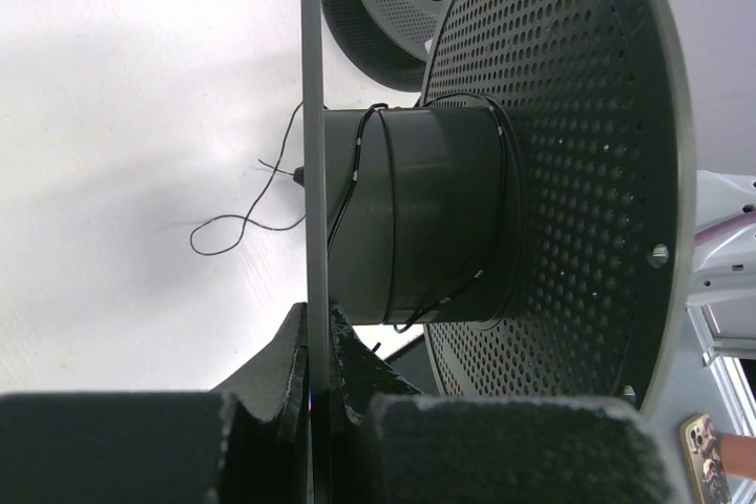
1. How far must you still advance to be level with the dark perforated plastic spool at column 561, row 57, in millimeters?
about 33 millimeters
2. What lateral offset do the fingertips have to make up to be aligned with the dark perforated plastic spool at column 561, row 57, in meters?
0.062 meters to the right
